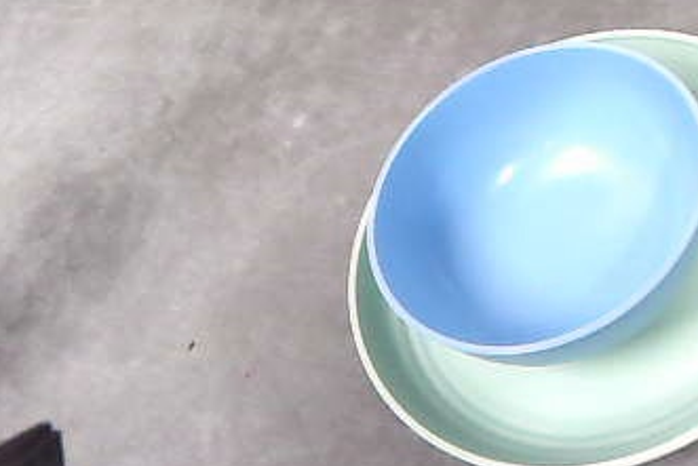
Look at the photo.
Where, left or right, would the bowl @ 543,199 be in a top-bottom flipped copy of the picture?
Right
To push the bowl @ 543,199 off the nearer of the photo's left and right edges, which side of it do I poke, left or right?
Left
